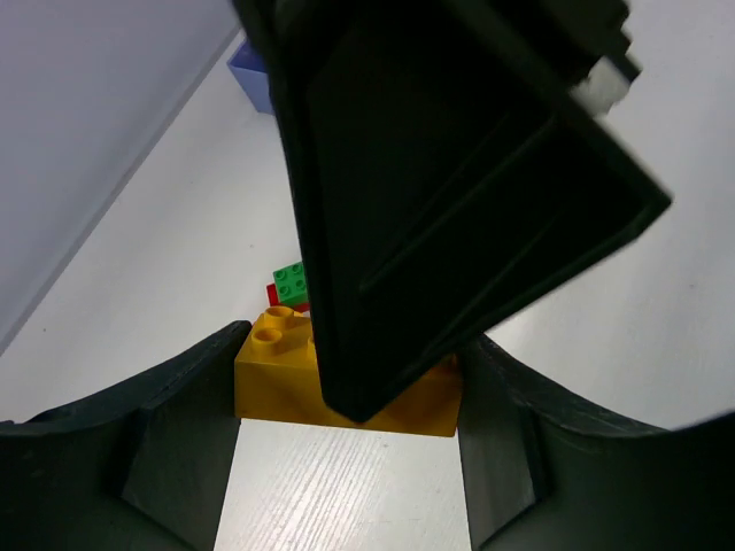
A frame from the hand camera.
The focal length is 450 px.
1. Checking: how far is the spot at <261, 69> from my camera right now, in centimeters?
51.8 centimeters.
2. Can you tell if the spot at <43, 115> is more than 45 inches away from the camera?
No.
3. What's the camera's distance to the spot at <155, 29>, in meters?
0.563 meters.
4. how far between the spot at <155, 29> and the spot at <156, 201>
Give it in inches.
9.0 inches.
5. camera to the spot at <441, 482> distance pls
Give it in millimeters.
342 millimeters.
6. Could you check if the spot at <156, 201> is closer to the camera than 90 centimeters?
Yes.
